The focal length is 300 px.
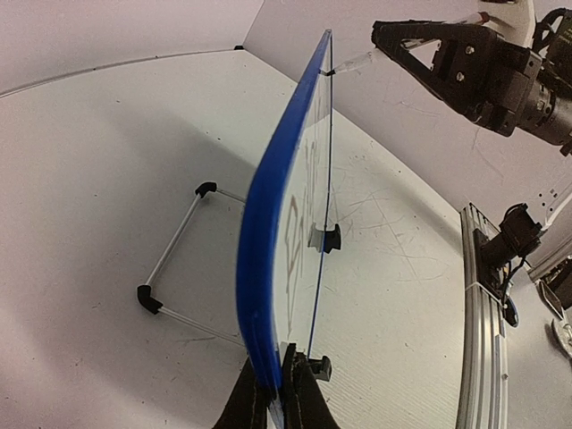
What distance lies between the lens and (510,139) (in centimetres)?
56.5

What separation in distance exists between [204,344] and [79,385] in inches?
4.10

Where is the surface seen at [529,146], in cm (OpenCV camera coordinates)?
(60.0, -15.0, 54.6)

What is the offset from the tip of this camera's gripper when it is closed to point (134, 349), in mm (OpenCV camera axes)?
(-108, 53, 99)

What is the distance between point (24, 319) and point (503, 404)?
566mm

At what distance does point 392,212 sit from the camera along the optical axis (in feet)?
1.670

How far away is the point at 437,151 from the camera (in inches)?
26.28

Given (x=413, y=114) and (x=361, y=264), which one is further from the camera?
(x=413, y=114)

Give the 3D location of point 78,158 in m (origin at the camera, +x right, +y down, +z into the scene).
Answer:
(-0.217, -0.055, 0.279)

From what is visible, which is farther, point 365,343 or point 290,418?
point 365,343

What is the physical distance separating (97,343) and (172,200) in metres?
0.165

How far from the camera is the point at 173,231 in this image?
0.282 meters

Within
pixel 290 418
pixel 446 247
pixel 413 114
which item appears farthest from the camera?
pixel 413 114

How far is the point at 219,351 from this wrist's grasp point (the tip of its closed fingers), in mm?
153

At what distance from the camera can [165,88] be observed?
44.7cm

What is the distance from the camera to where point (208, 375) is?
207 mm

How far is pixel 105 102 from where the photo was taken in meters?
0.358

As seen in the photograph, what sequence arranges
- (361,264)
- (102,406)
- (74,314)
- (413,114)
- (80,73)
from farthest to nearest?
(413,114)
(80,73)
(361,264)
(74,314)
(102,406)

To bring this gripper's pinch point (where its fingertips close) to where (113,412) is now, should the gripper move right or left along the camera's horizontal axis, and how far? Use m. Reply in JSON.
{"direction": "left", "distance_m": 0.113}

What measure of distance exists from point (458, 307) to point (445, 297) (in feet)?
0.116

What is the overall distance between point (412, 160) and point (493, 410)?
58.4cm

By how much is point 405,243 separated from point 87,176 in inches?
17.86

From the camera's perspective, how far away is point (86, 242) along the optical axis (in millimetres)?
228

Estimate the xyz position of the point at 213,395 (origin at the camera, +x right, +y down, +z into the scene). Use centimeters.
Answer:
(-4.9, 14.1, 19.7)

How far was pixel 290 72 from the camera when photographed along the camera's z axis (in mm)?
766

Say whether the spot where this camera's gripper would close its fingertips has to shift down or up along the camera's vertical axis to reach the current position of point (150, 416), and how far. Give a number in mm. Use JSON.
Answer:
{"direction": "down", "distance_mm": 93}

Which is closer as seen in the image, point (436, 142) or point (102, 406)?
point (102, 406)
